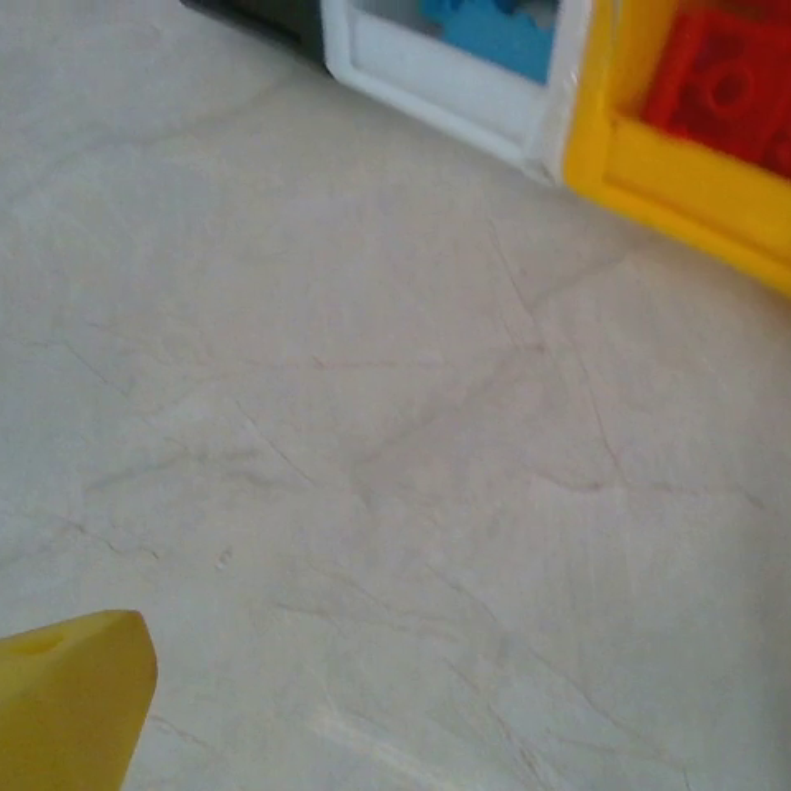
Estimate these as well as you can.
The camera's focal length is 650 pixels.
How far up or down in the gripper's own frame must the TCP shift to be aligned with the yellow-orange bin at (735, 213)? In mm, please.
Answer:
up: 39 millimetres
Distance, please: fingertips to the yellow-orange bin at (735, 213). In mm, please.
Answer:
about 147 millimetres
